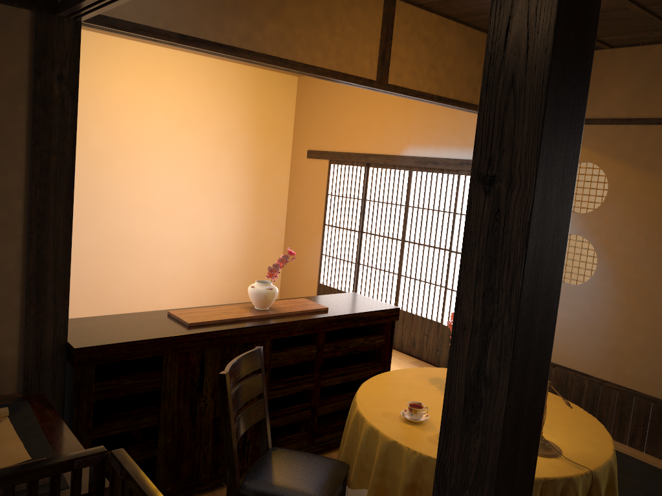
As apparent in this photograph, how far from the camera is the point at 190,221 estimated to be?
690 centimetres

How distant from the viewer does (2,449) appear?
207 centimetres

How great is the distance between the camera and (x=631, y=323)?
438cm

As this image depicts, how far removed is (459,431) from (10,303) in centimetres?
233

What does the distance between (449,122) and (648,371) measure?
2.82 metres

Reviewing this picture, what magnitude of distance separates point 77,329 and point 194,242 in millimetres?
4106

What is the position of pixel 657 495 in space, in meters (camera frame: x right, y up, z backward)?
(2.11, -1.71, -3.69)

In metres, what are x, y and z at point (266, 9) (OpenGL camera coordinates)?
(-0.36, 1.22, -3.13)

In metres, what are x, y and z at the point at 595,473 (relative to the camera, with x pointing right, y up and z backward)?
(1.16, -1.06, -2.51)

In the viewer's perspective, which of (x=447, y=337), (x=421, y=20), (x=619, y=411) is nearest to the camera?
(x=421, y=20)

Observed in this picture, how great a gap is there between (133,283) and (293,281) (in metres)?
2.09

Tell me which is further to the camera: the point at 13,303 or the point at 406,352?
the point at 406,352

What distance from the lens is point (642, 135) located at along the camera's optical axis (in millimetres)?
4321

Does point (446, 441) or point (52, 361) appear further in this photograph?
point (52, 361)

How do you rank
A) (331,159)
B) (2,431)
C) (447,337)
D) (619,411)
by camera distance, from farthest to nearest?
(331,159), (447,337), (619,411), (2,431)

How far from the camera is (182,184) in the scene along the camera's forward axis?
6767 millimetres

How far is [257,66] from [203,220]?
2.02 metres

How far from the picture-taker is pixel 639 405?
4.33 meters

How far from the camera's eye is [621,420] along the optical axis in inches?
174

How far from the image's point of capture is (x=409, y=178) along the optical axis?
20.2ft

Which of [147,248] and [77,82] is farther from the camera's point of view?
[147,248]

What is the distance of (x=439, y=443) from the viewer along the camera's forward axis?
88 cm

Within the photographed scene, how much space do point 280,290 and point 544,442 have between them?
5508mm
